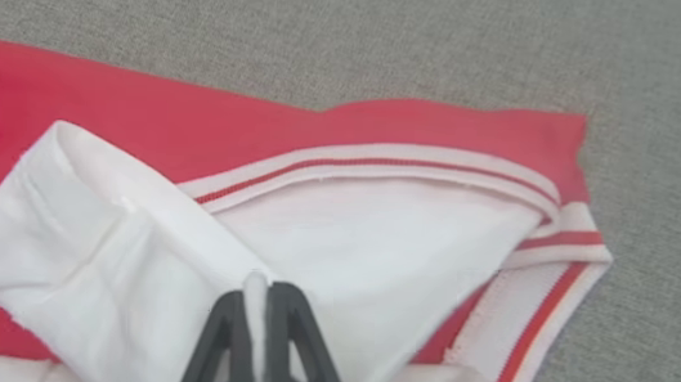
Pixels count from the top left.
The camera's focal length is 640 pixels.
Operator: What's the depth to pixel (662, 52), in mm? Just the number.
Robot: 213
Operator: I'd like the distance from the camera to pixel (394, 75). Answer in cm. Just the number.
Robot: 20.7
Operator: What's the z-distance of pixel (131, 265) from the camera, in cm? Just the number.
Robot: 12.7
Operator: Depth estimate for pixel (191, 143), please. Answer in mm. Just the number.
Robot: 179
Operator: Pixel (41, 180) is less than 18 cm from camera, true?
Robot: yes
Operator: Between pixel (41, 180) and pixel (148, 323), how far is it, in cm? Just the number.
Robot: 4.0
